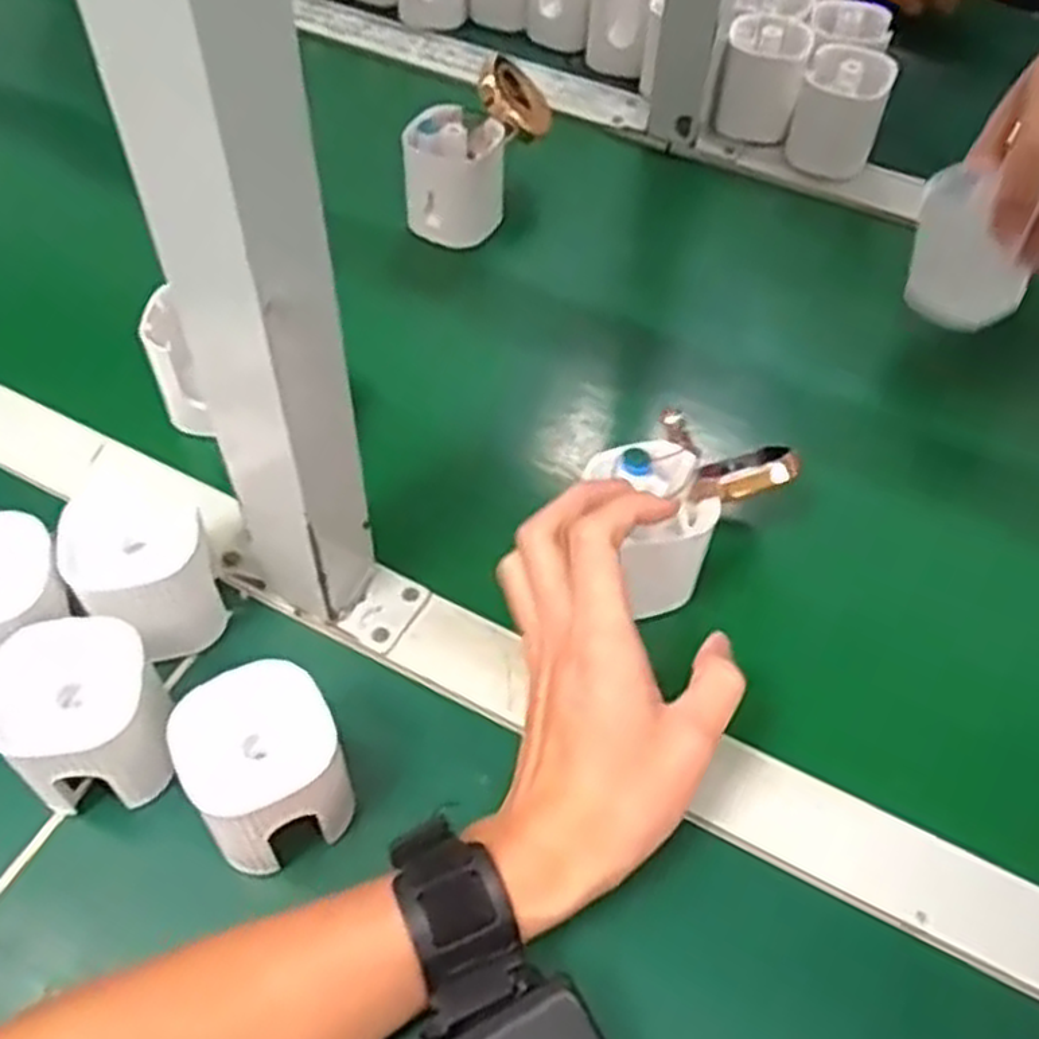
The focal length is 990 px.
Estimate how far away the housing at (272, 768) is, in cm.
37.6
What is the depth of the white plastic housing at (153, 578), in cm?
41.3
